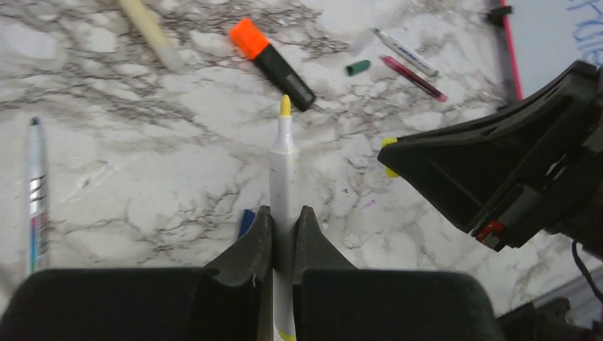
What's the distance from my viewpoint to the surface at (58, 222) in centimetres? Round it. Number only.
Answer:
23
Let me know the depth of the white pen at (284, 160). (Unit: centimetres) Round it. Number only.
Answer:
11
What's the straight distance from the surface at (532, 126) over to the white pen at (284, 160) in centimetres? Round it. Number only.
Answer:
13
So which is further, the surface at (532, 126) or the surface at (364, 25)?
Answer:
surface at (364, 25)
So how far is the surface at (405, 21) from the surface at (294, 206) in centimetres? Round it. Number only.
Answer:
39
How far is the surface at (548, 42) to the surface at (364, 25) in centimetres? Round it. Number only.
Answer:
31
Out of the surface at (313, 191) and the surface at (405, 21), which is closer in?
Answer:
surface at (313, 191)
From the camera's viewpoint, is the surface at (294, 206) closer in than the surface at (548, 42)?
Answer:
yep
